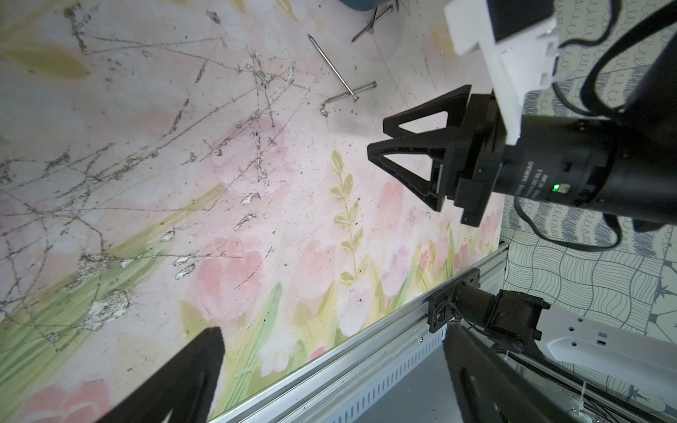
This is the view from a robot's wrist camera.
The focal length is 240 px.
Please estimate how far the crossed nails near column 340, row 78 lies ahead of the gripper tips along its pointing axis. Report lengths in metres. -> Approx. 0.214 m.
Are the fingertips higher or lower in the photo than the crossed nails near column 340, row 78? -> Lower.
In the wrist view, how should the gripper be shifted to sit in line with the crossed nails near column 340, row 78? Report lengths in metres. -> 0.008 m right; 0.087 m up.
